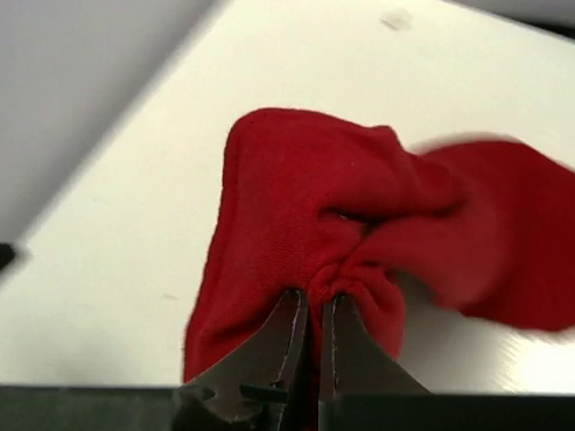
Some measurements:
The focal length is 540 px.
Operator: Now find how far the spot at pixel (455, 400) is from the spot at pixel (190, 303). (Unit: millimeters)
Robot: 598mm.
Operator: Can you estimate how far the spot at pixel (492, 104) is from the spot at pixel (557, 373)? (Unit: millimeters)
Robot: 294mm.
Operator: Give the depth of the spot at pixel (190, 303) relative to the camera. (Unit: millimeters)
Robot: 611mm.
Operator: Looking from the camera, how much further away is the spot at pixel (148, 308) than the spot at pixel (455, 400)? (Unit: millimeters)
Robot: 599mm.
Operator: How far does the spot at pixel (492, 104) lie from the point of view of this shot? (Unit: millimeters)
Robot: 574mm.
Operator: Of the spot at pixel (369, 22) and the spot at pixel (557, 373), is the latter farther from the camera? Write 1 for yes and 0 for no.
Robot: 0
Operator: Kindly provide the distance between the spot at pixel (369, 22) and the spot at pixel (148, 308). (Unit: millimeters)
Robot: 448mm.
